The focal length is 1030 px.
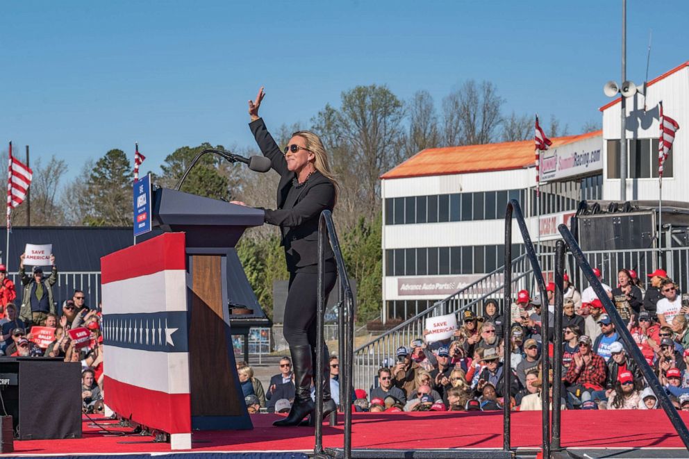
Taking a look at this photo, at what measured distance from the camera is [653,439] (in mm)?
6180

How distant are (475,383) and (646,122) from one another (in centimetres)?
3525

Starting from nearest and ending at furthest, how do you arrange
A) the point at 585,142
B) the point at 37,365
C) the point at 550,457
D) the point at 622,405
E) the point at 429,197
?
1. the point at 550,457
2. the point at 37,365
3. the point at 622,405
4. the point at 585,142
5. the point at 429,197

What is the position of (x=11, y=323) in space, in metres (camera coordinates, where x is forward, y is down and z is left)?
(17.56, 1.62, 5.69)

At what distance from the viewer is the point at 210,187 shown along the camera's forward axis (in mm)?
78312

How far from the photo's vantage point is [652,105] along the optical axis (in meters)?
45.6

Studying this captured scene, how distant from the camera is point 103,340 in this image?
7.88m

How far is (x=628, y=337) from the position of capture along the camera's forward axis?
445 centimetres

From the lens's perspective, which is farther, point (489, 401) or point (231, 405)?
point (489, 401)

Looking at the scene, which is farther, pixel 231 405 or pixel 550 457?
pixel 231 405

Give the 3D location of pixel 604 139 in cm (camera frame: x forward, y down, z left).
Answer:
(4694, -409, -1189)

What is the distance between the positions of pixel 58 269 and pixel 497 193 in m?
42.5

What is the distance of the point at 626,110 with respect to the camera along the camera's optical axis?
45156 millimetres

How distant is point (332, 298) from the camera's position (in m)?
24.6

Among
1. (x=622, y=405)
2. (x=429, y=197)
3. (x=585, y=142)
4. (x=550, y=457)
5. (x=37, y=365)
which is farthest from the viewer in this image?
(x=429, y=197)

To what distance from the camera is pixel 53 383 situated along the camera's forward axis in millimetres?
6559

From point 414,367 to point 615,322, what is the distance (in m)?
9.49

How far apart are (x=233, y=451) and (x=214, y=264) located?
1440 millimetres

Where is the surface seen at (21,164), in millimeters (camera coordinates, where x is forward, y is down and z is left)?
(24500, -1557, 7695)

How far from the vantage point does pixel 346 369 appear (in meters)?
5.02

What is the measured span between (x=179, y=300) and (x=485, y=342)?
9.04 meters

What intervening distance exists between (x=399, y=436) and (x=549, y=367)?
4.14 feet
